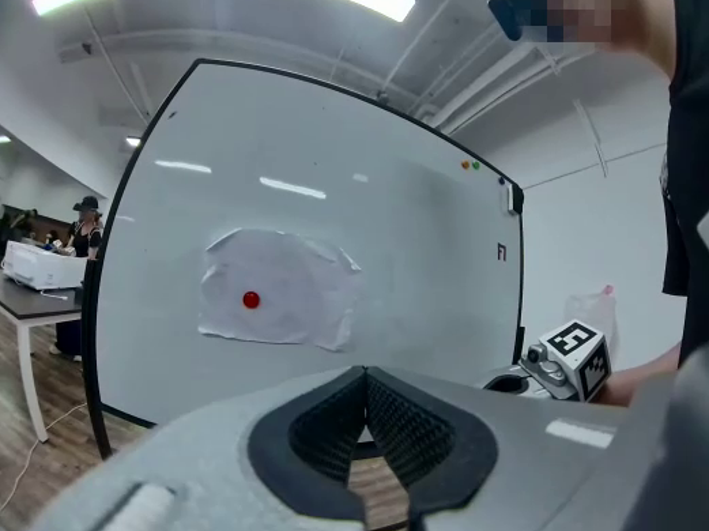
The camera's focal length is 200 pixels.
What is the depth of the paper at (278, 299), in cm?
39.8
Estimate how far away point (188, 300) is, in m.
0.322
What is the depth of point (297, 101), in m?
0.432
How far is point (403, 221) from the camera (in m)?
0.507
